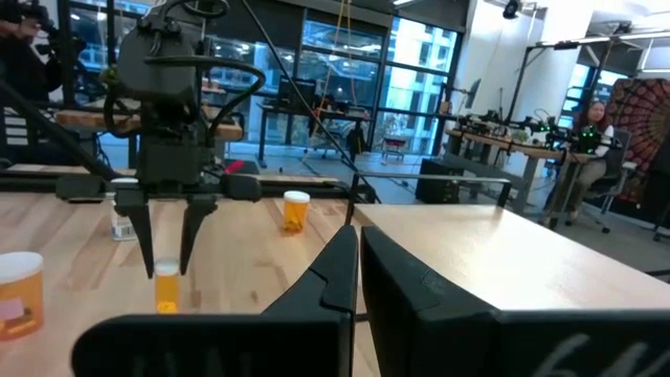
Query: Moving forward 0.44 m along where it's aimed, does the hand stay short of the tiny orange medicine bottle at <165, 290>? Yes or no?
Result: No.
Query: Lateral shift needed to align the end effector with the tiny orange medicine bottle at <165, 290>?
Result: 0.182 m left.
Query: For alignment with the tiny orange medicine bottle at <165, 290>, how much vertical motion in the tool frame does the gripper need?
Result: 0.163 m down.
